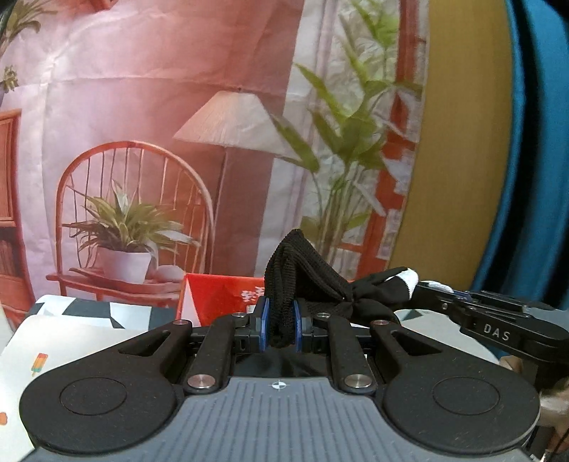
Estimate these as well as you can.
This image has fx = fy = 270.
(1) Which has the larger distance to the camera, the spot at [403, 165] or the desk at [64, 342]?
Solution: The spot at [403, 165].
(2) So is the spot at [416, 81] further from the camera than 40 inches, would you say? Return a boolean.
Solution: False
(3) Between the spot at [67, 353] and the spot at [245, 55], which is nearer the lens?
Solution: The spot at [67, 353].
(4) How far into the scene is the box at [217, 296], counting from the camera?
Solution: Roughly 15.4 inches.
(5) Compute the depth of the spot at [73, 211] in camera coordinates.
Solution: Roughly 18.2 inches.
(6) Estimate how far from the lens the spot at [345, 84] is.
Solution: Roughly 20.6 inches.
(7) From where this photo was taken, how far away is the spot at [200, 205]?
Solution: Roughly 21.5 inches.
